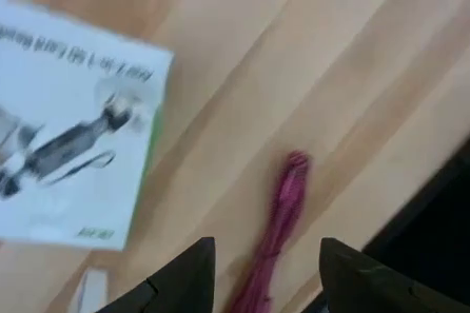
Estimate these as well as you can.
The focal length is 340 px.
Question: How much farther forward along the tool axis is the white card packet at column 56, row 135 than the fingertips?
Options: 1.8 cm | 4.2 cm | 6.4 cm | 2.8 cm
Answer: 6.4 cm

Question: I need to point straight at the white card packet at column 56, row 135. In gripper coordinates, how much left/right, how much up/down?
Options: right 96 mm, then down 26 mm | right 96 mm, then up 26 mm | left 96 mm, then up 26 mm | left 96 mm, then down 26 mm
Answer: left 96 mm, then up 26 mm

